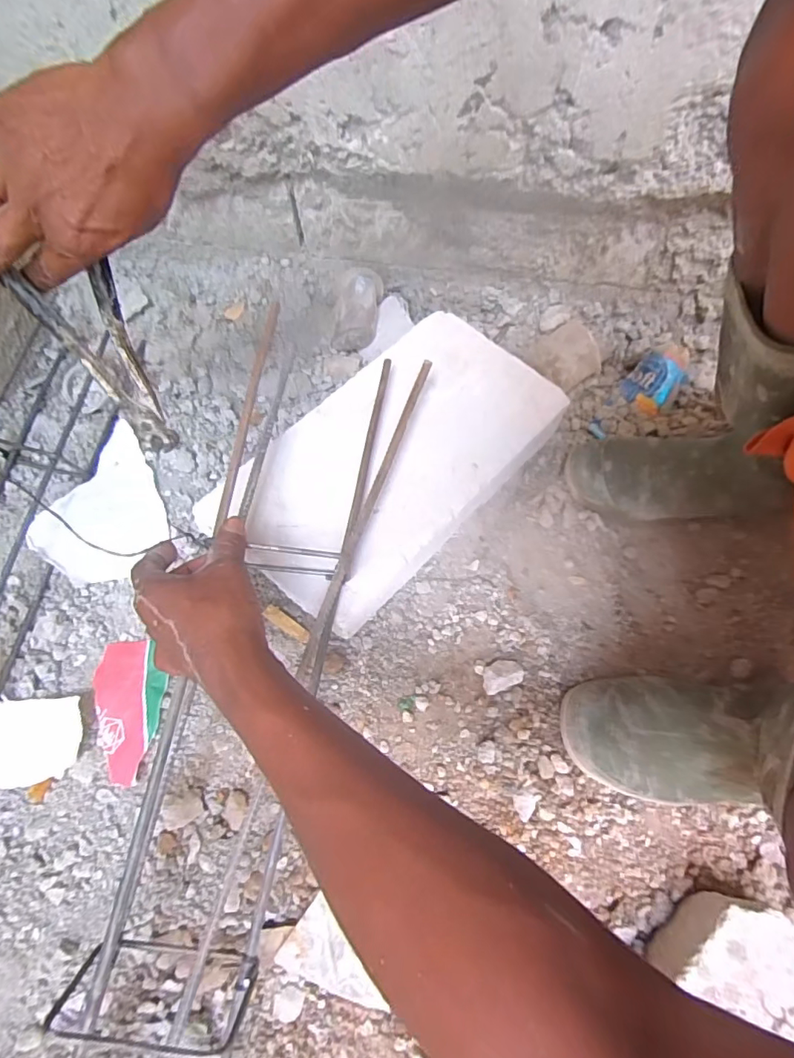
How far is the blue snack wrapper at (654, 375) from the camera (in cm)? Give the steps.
Opposite edges: (683, 348), (632, 406)
Physical span ≈ 9.7 cm
Span in the image = sqrt((683 - 632)^2 + (406 - 348)^2) = 77 px
Focal length ≈ 500 px
Depth = focal length * physical span / span in the image = 500 * 9.7 / 77 = 63.0 cm
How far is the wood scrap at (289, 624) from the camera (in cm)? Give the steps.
Opposite edges: (264, 609), (307, 639)
Physical span ≈ 5.6 cm
Span in the image = sqrt((307 - 264)^2 + (639 - 609)^2) = 52 px
Depth = focal length * physical span / span in the image = 500 * 5.6 / 52 = 53.8 cm
